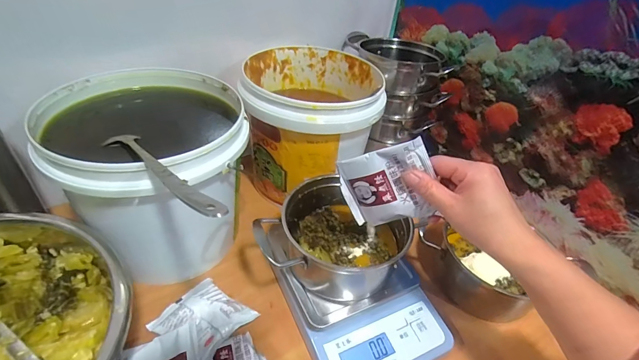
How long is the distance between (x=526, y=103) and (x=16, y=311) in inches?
25.28

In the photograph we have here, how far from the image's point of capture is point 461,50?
57.5 centimetres

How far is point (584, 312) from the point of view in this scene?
26.3cm

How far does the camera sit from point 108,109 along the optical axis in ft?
1.434

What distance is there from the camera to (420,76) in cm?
54.3

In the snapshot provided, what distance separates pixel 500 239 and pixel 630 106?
0.958 feet

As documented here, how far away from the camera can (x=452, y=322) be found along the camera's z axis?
1.431 feet

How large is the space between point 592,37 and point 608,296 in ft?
1.091

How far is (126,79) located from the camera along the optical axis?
430mm

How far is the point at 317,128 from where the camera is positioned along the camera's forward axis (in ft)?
1.466

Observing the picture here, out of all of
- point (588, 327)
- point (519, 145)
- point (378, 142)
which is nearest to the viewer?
point (588, 327)

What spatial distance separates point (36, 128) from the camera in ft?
1.130

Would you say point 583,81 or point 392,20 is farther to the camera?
point 392,20

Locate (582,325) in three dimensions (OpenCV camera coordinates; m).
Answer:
(0.205, 0.114, 0.267)

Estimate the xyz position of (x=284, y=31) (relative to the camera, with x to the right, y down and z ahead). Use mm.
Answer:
(-68, -288, 665)

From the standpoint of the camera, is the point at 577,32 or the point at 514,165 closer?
the point at 577,32

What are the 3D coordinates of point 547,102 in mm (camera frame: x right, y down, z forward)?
(324, -110, 486)

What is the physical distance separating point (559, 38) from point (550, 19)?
0.028 m

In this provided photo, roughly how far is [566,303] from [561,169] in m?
0.296

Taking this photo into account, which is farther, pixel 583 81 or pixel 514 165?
pixel 514 165

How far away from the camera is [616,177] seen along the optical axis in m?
0.441

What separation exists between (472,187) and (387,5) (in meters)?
0.482

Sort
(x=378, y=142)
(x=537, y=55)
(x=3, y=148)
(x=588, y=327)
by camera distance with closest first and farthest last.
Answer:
(x=588, y=327)
(x=3, y=148)
(x=537, y=55)
(x=378, y=142)
